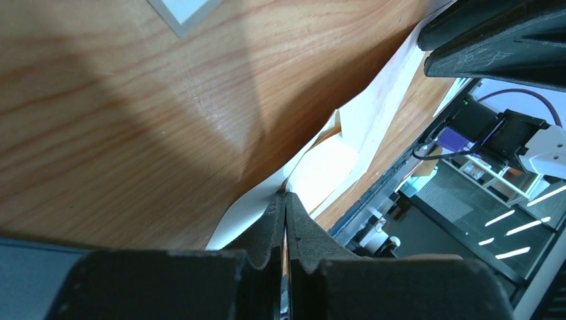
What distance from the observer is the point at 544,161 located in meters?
0.408

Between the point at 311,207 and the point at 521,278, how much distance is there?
4.498 metres

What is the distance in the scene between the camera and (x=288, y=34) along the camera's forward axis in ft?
0.244

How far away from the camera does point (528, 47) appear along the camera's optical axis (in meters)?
0.120

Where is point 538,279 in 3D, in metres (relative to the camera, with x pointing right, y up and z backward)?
(2.926, -1.367, -3.338)

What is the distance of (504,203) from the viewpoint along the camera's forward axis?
4.028 m

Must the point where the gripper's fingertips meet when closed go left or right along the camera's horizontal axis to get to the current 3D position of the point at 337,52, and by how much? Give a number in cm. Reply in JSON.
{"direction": "right", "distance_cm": 1.8}

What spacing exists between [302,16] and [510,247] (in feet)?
16.279

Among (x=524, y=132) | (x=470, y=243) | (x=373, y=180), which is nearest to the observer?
(x=373, y=180)

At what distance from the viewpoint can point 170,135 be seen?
67mm

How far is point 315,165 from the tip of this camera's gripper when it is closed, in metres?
0.023

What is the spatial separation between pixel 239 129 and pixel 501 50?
0.386 feet

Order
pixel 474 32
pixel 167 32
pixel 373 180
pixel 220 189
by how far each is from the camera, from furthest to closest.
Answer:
pixel 373 180
pixel 474 32
pixel 220 189
pixel 167 32

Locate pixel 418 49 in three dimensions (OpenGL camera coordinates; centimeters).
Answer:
(7.3, 6.4, -16.1)

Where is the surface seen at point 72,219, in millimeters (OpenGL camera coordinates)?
(-47, -12, -62)

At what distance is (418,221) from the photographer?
432.0 centimetres

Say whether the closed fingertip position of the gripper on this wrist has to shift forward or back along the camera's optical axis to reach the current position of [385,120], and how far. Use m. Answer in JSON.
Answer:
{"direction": "forward", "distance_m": 0.060}

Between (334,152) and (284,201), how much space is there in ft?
0.172

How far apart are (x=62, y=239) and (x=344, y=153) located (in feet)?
0.489

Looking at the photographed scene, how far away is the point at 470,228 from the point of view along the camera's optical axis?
405.1cm

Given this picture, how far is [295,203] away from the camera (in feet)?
0.406

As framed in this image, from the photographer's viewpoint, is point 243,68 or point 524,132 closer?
point 243,68

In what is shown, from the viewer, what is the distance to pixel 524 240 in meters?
3.836

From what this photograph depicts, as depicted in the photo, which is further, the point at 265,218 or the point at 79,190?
the point at 265,218

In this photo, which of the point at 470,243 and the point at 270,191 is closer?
the point at 270,191

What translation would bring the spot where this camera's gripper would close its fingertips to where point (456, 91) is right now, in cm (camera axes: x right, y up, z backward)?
(24.4, 12.2, -26.4)

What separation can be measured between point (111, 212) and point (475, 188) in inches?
197.03
